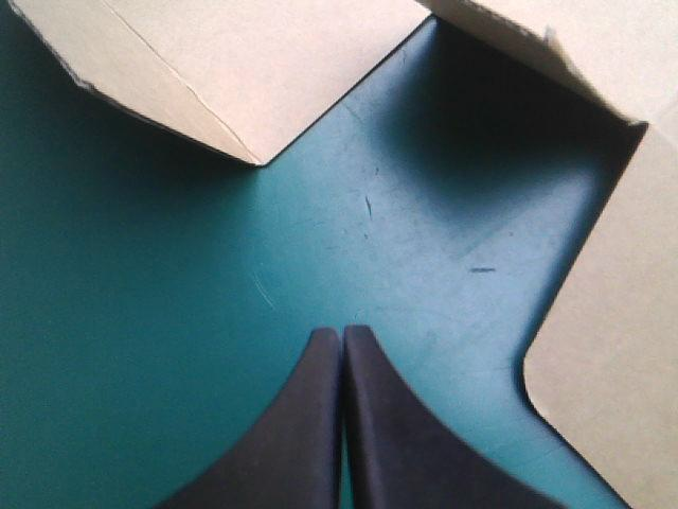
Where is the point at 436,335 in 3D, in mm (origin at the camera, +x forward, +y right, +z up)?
(198, 38, -40)

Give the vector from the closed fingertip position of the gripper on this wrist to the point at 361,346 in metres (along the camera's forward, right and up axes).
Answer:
(-0.016, 0.004, 0.008)

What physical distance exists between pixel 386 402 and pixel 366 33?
0.605 feet

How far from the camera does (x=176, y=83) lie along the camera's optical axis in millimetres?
224

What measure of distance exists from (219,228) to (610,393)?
0.521 ft

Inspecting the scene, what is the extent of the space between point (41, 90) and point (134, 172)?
62 mm

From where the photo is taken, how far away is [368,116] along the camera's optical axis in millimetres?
221

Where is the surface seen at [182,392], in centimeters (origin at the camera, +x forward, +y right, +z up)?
(20.2, -5.8, -6.3)

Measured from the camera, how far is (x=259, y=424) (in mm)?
79

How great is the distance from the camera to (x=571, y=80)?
184mm

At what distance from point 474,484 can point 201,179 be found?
183mm

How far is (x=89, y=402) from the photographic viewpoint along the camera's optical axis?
0.205 metres

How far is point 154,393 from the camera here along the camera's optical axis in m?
0.203

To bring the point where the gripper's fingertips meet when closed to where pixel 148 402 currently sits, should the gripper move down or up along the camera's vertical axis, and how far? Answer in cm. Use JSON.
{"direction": "down", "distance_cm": 3.5}

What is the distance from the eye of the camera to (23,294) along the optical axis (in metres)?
0.218

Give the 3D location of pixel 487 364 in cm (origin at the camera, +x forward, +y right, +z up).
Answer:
(19.3, 5.6, -5.0)

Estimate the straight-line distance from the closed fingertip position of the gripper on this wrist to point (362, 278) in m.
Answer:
0.087

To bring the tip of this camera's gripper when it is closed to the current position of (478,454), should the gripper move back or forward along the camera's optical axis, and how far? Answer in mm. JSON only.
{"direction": "back", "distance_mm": 50}

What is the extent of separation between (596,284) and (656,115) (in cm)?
7.3

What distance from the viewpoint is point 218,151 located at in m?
0.196

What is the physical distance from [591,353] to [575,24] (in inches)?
5.27

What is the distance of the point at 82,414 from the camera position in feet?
0.670
